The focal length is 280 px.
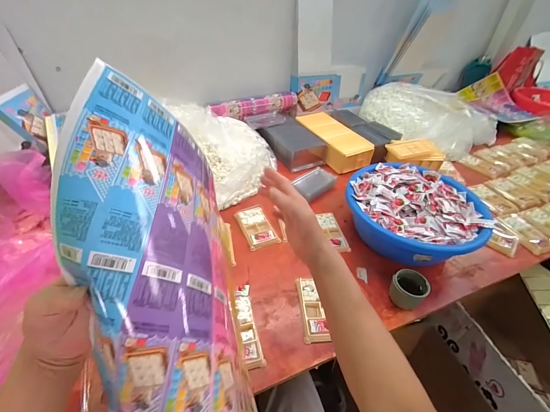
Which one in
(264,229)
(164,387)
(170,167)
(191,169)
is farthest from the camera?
(264,229)

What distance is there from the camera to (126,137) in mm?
257

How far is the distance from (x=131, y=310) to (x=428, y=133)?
1107 mm

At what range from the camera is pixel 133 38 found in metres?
0.91

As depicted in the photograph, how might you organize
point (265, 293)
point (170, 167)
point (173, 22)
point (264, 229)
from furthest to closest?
1. point (173, 22)
2. point (264, 229)
3. point (265, 293)
4. point (170, 167)

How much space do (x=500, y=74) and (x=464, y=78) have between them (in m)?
0.15

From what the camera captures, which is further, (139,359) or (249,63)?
(249,63)

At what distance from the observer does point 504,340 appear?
96.6 centimetres

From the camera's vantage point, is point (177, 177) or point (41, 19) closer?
point (177, 177)

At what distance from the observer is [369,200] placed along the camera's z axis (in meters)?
0.68

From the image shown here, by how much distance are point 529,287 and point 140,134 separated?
105.9 centimetres

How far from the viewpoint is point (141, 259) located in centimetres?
22.7

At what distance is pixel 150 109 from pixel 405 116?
3.452 ft

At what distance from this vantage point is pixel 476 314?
105.8cm

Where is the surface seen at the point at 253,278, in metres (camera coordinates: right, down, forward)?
(-0.049, 0.164, 0.626)

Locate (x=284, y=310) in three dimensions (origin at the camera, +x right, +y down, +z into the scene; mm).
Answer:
(19, 215, 571)

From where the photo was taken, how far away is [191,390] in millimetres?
215

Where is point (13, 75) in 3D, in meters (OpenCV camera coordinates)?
(-0.759, -0.381, 0.805)

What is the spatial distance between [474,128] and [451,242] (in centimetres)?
76.3

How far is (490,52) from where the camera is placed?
1.38 m

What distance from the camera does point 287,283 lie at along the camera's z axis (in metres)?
0.62

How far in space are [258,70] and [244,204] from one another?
2.024 ft
